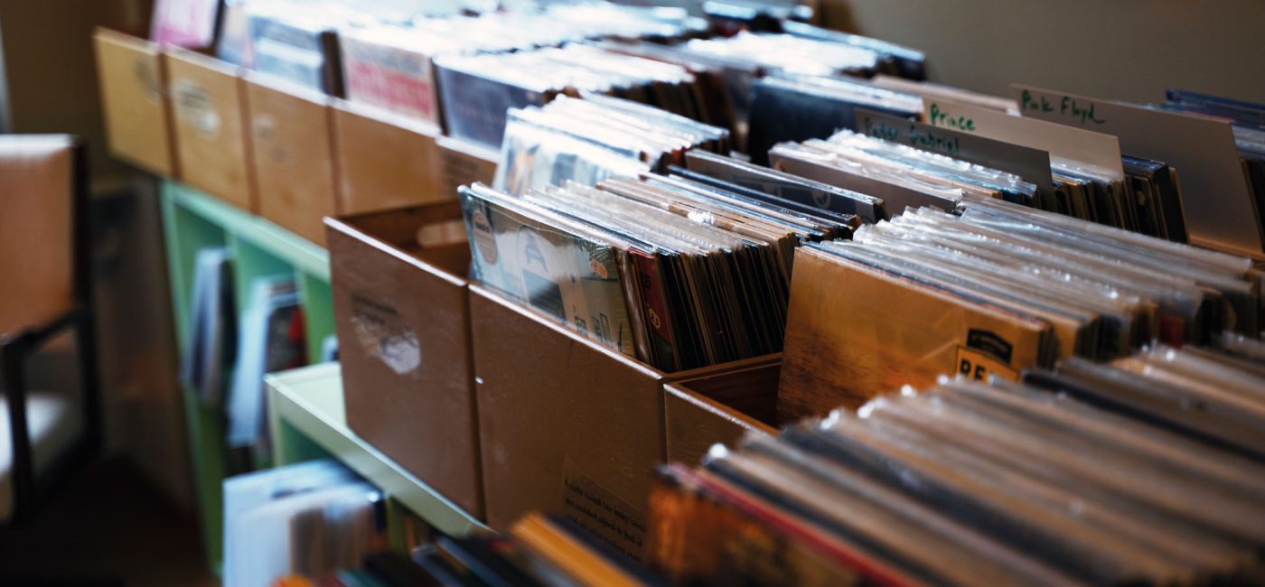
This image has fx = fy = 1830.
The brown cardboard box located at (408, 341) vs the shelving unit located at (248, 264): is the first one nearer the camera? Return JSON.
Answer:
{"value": true}
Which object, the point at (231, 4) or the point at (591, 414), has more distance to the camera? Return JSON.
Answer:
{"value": "point at (231, 4)"}
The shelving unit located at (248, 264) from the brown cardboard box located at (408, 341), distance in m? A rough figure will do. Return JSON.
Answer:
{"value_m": 0.9}
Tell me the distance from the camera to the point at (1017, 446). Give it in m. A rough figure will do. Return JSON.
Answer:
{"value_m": 1.2}
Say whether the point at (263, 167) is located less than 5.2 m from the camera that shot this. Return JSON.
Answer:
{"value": true}
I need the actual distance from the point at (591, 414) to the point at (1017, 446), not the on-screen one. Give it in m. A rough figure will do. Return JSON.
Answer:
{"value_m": 0.5}
